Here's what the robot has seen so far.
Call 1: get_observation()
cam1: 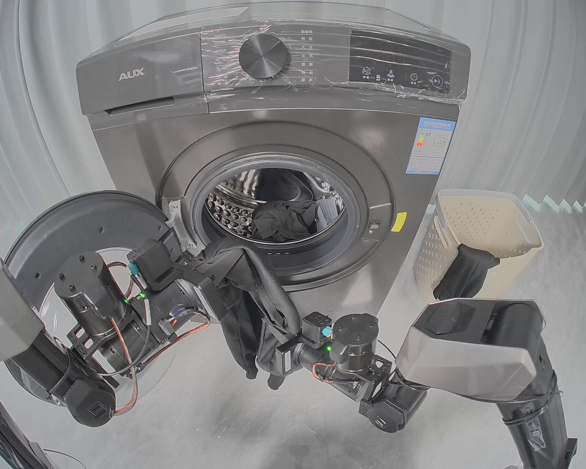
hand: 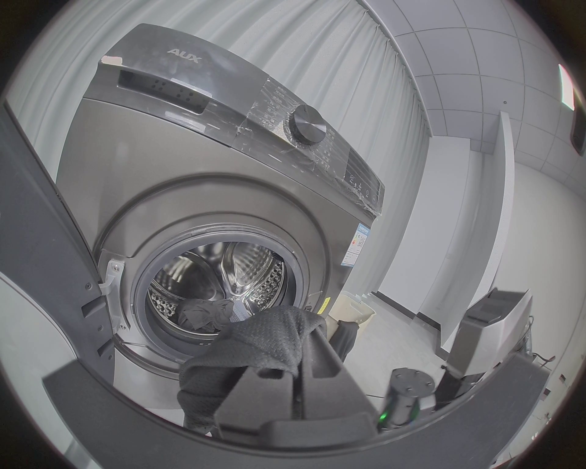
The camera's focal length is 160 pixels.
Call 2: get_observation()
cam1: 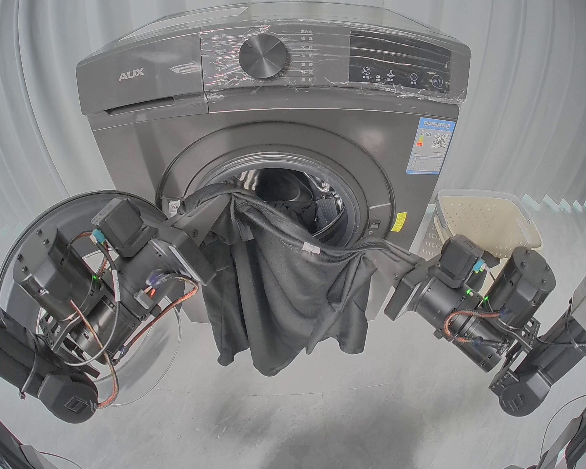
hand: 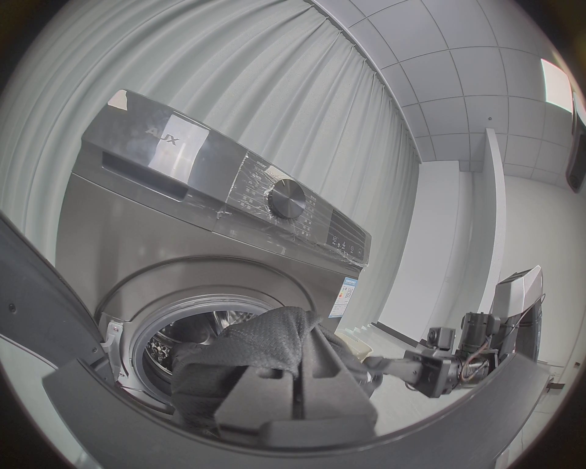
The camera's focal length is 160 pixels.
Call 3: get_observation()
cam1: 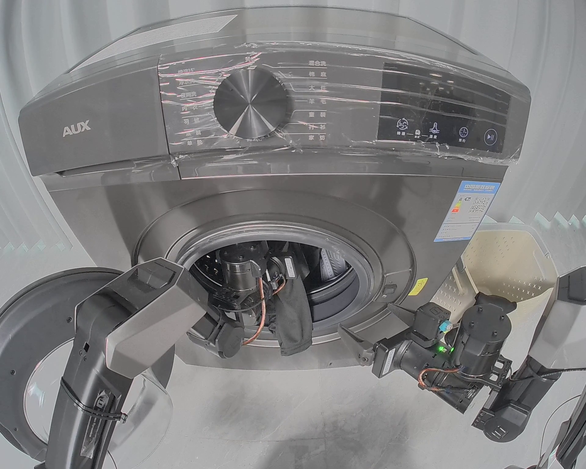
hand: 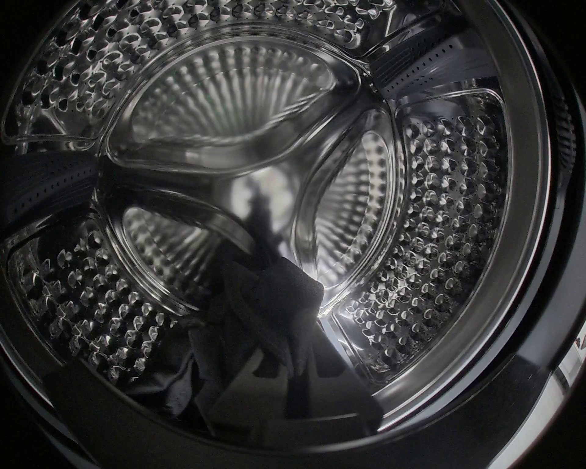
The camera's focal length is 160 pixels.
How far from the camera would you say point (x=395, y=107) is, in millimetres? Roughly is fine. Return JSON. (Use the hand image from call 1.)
{"value_mm": 1179}
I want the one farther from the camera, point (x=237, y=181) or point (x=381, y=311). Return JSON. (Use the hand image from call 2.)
{"value": "point (x=381, y=311)"}
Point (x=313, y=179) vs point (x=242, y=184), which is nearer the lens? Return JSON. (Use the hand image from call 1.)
{"value": "point (x=242, y=184)"}
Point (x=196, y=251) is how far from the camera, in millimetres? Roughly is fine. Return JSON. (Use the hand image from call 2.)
{"value_mm": 182}
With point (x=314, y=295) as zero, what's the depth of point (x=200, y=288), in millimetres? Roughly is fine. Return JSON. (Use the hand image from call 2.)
{"value_mm": -113}
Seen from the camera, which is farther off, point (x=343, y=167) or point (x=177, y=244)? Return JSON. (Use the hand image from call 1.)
{"value": "point (x=343, y=167)"}
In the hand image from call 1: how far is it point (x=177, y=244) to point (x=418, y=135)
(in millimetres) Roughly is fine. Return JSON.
{"value_mm": 2780}
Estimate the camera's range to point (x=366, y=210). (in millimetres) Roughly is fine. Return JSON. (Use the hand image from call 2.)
{"value_mm": 1323}
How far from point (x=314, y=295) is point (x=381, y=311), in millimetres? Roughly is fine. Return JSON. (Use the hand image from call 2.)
{"value_mm": 2407}
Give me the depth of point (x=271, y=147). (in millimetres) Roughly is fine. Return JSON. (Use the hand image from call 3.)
{"value_mm": 168}
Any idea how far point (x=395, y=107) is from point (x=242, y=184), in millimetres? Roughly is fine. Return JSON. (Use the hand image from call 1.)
{"value_mm": 1946}
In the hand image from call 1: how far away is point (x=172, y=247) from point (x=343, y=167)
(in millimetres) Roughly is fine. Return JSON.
{"value_mm": 297}
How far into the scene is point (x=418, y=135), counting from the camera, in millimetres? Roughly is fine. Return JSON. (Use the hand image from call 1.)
{"value_mm": 1635}
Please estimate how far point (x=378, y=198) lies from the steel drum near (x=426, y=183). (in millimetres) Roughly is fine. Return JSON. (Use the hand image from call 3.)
{"value_mm": 100}
